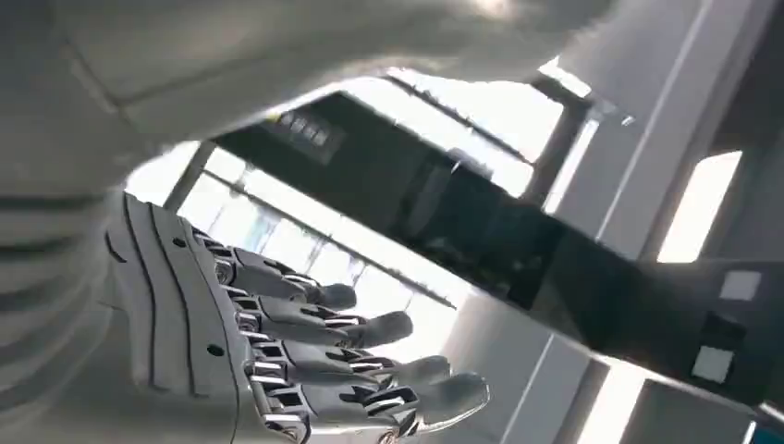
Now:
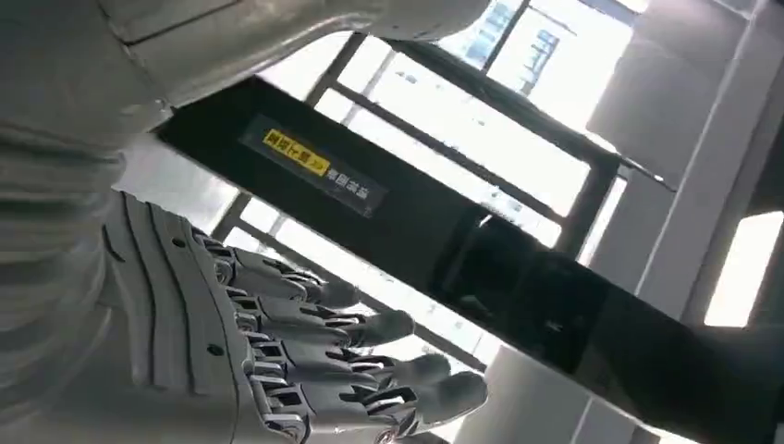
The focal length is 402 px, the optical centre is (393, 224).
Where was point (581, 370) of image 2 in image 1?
[536, 306]
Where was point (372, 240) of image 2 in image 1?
[332, 186]
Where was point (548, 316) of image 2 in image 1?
[507, 257]
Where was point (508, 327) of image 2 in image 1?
[474, 269]
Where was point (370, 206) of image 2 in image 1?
[328, 152]
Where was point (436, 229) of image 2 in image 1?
[398, 174]
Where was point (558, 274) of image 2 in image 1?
[517, 216]
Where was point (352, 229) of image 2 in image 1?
[312, 176]
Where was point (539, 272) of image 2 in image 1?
[499, 215]
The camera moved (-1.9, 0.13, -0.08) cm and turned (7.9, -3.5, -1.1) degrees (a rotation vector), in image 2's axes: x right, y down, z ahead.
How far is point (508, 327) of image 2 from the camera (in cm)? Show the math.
In image 1: (474, 269)
Lens distortion: small
Without the rotation = (474, 269) rotated by (-7.9, 3.5, 1.1) degrees = (501, 329)
Shift in x = 501 − 508 = -7 px, too small to triangulate
Estimated depth ≈ 52.6 cm
